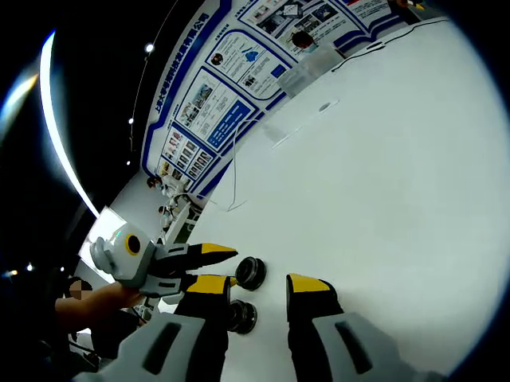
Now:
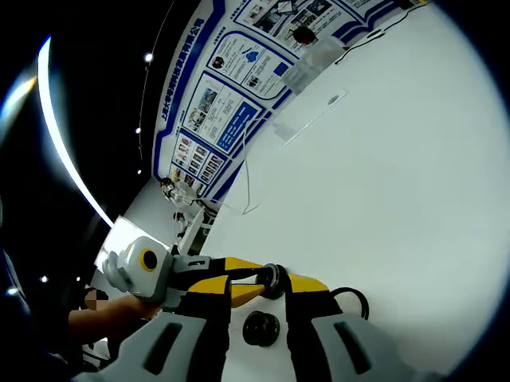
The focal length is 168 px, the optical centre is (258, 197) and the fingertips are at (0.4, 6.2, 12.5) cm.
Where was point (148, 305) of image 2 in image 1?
[129, 290]
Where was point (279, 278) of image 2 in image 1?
[257, 271]
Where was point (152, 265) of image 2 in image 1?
[135, 249]
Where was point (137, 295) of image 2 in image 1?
[119, 279]
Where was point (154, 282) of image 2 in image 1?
[136, 266]
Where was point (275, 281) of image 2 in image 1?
[254, 273]
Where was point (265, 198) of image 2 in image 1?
[252, 196]
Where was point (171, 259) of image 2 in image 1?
[153, 248]
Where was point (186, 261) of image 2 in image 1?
[166, 249]
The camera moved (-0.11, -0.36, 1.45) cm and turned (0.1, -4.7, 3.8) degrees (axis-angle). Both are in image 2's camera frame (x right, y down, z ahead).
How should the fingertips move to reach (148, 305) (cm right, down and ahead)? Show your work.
Match in image 1: (129, 290)
Lens distortion: too large to triangulate
Depth: about 15.5 cm
Right of the camera: about -14.8 cm
Down from the camera: about 14.6 cm
From the fingertips = (right, down, depth) - fingertips = (-14.8, 14.6, 15.5) - (0.4, 6.2, 12.5) = (-15.2, 8.4, 3.0) cm
Is that point where the fingertips would close? no
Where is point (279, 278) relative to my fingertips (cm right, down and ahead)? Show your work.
Match in image 1: (257, 271)
Lens distortion: small
Corrected for the turn = (257, 271) rotated by (-0.1, 4.7, -3.8) degrees = (276, 271)
Disparity in y = 271 - 278 = -7 px, too small to triangulate
Depth: about 16.7 cm
Right of the camera: about 2.3 cm
Down from the camera: about 8.9 cm
From the fingertips = (right, down, depth) - fingertips = (2.3, 8.9, 16.7) - (0.4, 6.2, 12.5) = (1.9, 2.7, 4.2) cm
Is that point where the fingertips would close? no
